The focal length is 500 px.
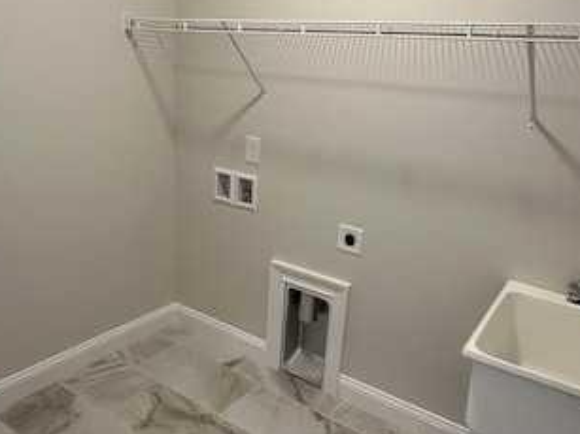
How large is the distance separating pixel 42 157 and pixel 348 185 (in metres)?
1.28

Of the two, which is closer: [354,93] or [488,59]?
[488,59]

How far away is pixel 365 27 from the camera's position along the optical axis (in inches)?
72.3

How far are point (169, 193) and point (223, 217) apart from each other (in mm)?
363

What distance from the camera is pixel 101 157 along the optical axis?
7.59 feet

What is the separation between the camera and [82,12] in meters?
2.07

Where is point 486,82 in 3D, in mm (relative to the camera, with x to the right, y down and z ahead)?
(682, -466, 1695)

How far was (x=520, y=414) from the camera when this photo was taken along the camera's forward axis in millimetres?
1296

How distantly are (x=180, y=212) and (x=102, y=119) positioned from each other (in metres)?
0.67

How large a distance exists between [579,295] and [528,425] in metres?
0.56

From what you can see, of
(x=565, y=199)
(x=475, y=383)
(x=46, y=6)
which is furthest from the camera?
(x=46, y=6)

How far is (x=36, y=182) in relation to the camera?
2112 mm

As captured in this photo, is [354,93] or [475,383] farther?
[354,93]

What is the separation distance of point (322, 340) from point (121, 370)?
995 millimetres

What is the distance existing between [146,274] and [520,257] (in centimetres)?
185

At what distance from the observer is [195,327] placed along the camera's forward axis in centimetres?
284

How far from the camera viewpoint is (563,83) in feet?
5.14

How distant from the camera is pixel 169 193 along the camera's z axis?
2.69 metres

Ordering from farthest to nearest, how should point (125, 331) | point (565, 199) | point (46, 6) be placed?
point (125, 331) > point (46, 6) > point (565, 199)

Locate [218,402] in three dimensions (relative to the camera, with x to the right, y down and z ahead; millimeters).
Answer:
(-319, 844, 2278)

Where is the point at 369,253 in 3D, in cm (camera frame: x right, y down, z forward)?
(34, 16, 210)

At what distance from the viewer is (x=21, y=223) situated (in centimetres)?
210

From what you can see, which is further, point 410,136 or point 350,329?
point 350,329
